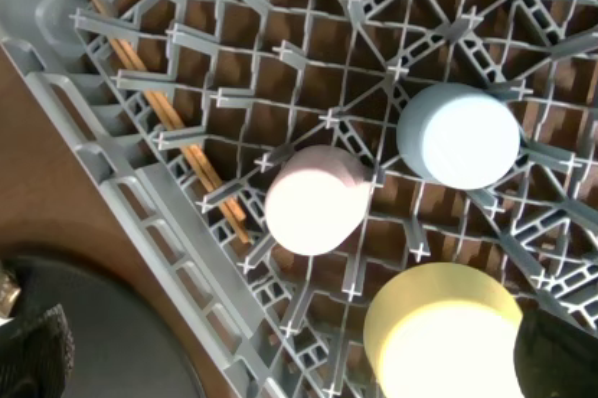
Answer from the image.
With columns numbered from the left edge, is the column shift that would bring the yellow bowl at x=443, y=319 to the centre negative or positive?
negative
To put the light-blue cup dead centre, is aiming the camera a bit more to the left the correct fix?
no
